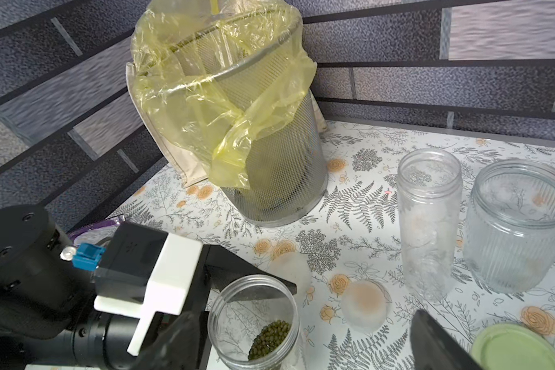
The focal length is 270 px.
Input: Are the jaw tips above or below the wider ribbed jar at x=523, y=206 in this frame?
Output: In the frame, the jaw tips are below the wider ribbed jar at x=523, y=206.
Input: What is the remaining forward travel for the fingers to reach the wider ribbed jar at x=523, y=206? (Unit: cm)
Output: Something like 14.8 cm.
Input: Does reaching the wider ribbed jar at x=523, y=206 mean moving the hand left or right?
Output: The answer is right.
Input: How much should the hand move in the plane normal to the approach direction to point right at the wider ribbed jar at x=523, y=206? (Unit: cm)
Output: Move the gripper 20.1 cm right and 5.0 cm down.
